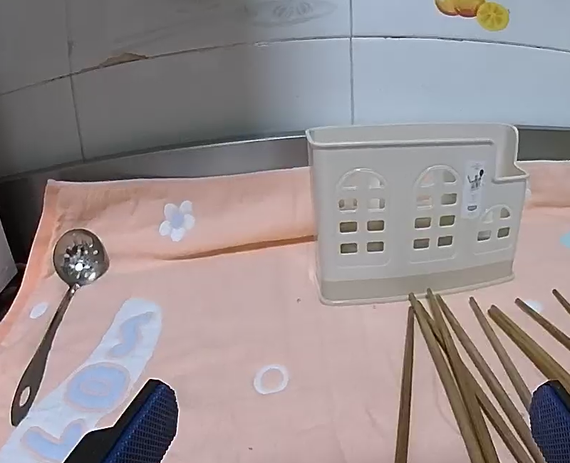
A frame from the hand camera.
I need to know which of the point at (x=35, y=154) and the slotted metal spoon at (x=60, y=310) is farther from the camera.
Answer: point at (x=35, y=154)
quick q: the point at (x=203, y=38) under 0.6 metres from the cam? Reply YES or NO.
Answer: YES
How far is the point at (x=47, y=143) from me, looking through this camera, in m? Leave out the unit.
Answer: 0.488
